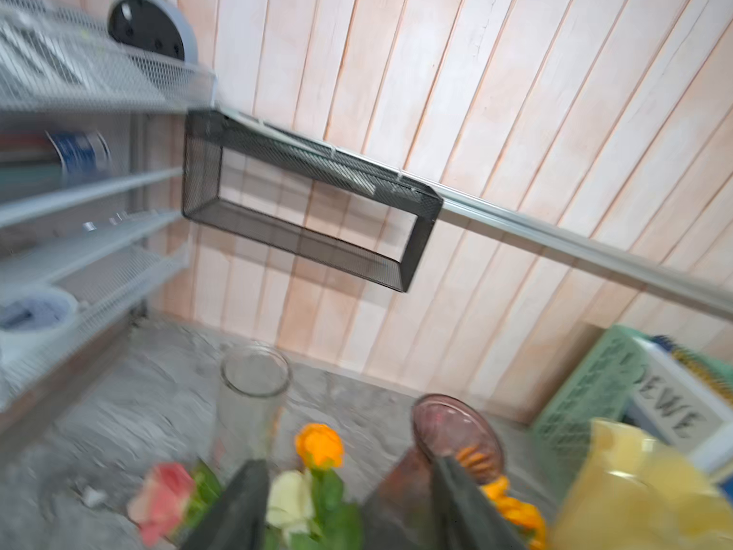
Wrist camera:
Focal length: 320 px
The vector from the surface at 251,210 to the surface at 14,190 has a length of 12 in.
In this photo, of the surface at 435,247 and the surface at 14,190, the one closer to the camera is the surface at 14,190.
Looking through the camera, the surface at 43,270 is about 13 in away.
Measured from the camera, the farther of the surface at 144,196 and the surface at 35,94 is the surface at 144,196.
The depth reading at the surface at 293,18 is 18 in.
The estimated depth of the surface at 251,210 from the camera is 21 in.
